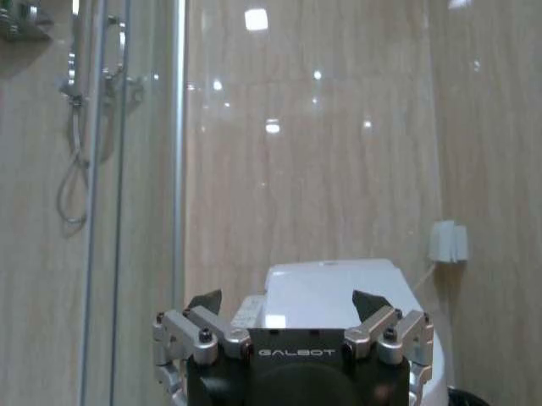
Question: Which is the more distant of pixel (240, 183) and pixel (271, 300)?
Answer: pixel (240, 183)

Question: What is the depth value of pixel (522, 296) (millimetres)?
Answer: 743

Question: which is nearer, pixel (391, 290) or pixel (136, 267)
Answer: pixel (391, 290)

